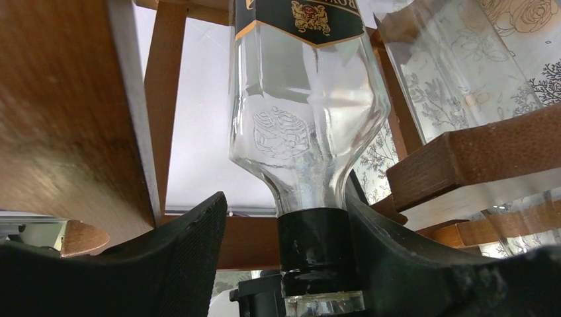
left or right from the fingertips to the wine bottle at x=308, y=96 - right
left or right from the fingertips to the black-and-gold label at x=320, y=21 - right
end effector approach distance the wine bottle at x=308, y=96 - 0.4 in
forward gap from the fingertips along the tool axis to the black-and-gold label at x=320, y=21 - 1.7 in
